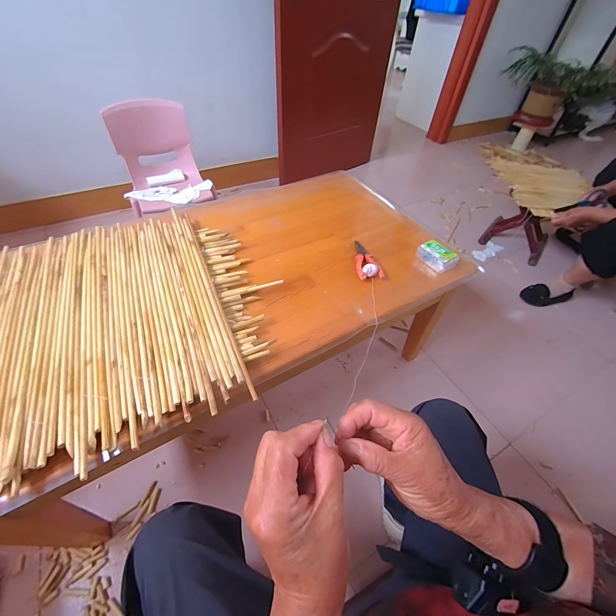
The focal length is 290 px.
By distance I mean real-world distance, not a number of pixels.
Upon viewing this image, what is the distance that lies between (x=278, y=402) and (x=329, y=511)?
76.1 cm

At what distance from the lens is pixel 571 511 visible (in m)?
0.735

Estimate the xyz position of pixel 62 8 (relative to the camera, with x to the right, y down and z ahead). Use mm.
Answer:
(-910, -1110, 1082)

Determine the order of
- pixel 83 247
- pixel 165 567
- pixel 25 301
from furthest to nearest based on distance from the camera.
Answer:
1. pixel 83 247
2. pixel 25 301
3. pixel 165 567

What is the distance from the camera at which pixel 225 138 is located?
5.207ft

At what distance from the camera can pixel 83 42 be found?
3.830 ft

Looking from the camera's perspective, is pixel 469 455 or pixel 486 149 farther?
pixel 486 149

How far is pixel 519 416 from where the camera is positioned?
3.385 ft

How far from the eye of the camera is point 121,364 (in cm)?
48.0

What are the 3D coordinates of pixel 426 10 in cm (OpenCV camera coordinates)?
(75.4, -189.1, 186.0)

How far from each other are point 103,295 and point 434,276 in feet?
2.334

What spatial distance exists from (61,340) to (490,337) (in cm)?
134.3

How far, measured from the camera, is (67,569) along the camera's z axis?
658 mm

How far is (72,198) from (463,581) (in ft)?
6.162

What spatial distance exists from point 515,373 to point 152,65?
1.989 metres

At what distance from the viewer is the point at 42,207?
1372 millimetres

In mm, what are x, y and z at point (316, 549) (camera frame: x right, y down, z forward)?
(5, 148, 179)

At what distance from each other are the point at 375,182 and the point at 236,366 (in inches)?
68.11

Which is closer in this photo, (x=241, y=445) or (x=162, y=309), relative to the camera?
(x=162, y=309)

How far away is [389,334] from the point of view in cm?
108.3

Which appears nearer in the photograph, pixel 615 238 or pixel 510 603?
pixel 510 603

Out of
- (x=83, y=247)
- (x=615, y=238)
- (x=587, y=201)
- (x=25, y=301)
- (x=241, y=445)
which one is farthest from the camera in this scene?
(x=587, y=201)

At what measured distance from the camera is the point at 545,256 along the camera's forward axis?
4.282 ft
